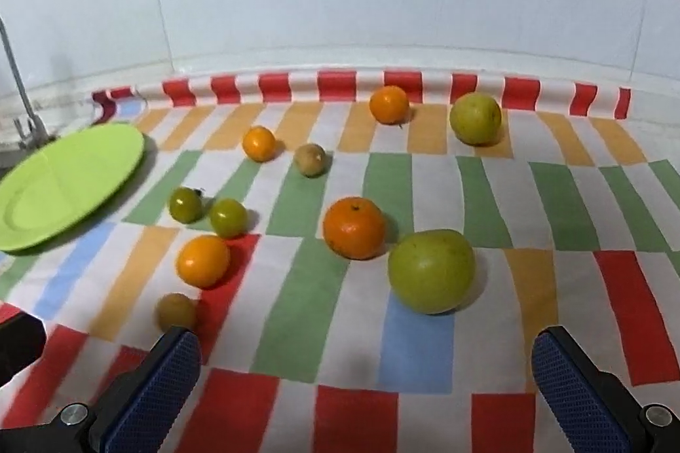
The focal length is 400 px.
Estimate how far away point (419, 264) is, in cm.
21.1
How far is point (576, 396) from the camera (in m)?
0.076
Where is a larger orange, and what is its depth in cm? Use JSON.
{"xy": [354, 226], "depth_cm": 25.1}
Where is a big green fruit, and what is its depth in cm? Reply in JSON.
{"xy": [430, 270], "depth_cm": 20.8}
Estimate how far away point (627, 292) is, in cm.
22.8
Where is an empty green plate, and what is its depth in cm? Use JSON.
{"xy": [63, 184], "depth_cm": 35.1}
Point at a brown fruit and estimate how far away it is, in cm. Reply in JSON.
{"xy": [175, 311], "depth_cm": 21.3}
